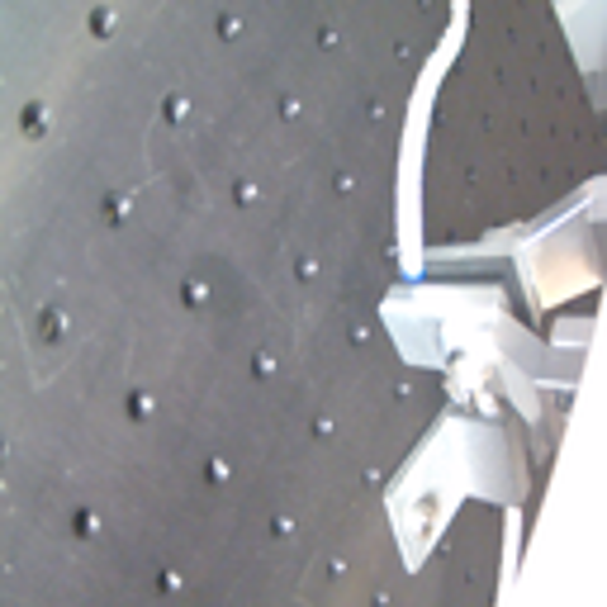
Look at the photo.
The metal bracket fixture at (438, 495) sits 172 millimetres from the camera.
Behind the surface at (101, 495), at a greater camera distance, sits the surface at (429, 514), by 56 millimetres.
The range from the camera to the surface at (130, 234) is 111 millimetres.
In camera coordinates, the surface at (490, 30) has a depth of 205 millimetres.
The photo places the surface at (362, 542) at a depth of 153 millimetres.
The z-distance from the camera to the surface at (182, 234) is 119 millimetres.
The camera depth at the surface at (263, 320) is 133 millimetres.
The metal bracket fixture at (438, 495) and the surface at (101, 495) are 118 millimetres apart.
